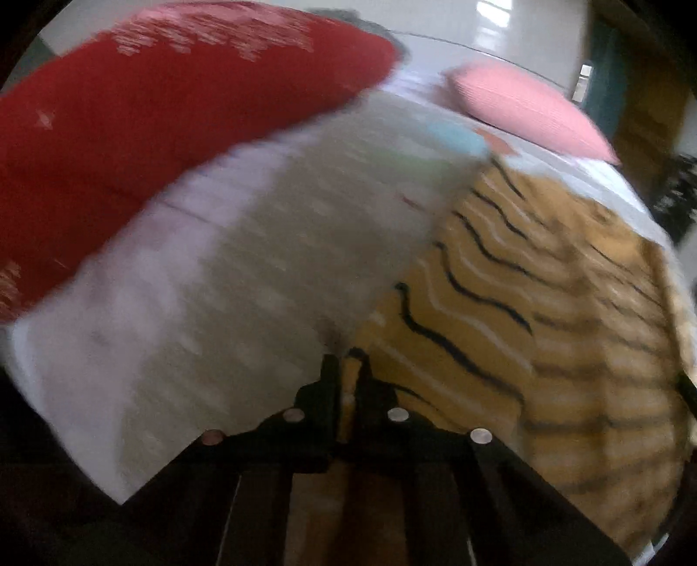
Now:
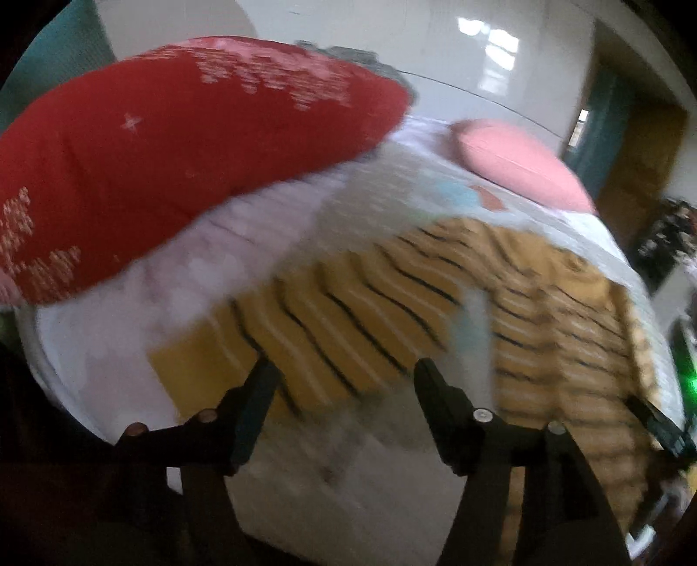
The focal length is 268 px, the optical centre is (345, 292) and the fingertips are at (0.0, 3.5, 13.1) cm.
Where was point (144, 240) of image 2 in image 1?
[90, 237]
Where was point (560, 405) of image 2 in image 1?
[602, 405]
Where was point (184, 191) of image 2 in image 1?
[123, 174]
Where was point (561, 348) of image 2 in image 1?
[602, 325]
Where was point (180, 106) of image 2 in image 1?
[100, 87]
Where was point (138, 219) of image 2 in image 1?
[76, 217]
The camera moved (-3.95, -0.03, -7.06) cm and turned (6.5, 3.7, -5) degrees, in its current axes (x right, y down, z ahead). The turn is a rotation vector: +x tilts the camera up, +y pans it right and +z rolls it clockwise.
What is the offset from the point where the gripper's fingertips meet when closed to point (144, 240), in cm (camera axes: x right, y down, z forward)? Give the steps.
In image 1: (90, 237)
Lens distortion: too large to triangulate
Estimated depth ≈ 22.8 cm
Right of the camera ≈ -21.9 cm
Down from the camera ≈ -5.7 cm
Offset = (right, down, depth) - fingertips = (-21.9, -5.7, 22.8) - (0.0, 3.5, 13.1) = (-21.9, -9.2, 9.7) cm
Would closing now pinch that exact spot? no
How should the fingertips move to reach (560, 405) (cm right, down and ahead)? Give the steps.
In image 1: (602, 405)
Lens distortion: too large to triangulate
Estimated depth ≈ 16.9 cm
Right of the camera ≈ 19.6 cm
Down from the camera ≈ 10.3 cm
Offset = (right, down, depth) - fingertips = (19.6, 10.3, 16.9) - (0.0, 3.5, 13.1) = (19.6, 6.8, 3.8) cm
Would closing now pinch that exact spot? no
